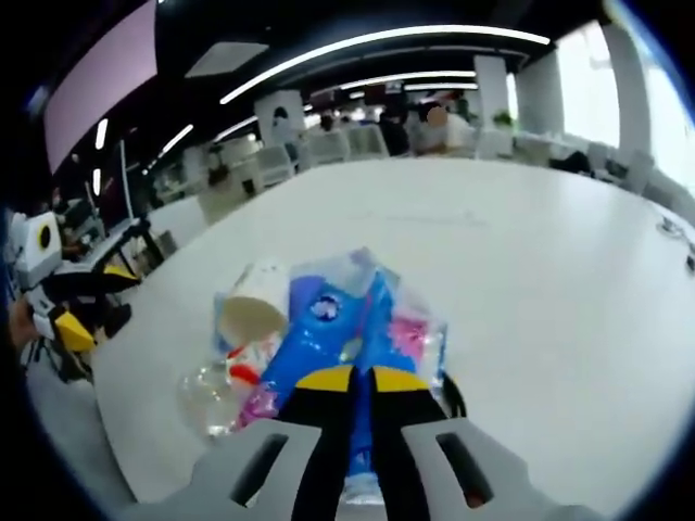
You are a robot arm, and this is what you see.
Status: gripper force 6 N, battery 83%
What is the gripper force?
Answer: 6 N
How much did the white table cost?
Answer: I can't tell the table's price from the photo.
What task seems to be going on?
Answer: A gripper seems to be picking up a blue packet from a pile of items on a white table.
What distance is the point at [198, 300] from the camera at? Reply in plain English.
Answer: Close to 30.3 cm.
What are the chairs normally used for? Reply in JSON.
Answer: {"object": "chair", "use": "sitting on"}
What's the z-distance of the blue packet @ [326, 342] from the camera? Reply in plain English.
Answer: Close to 14.3 cm.
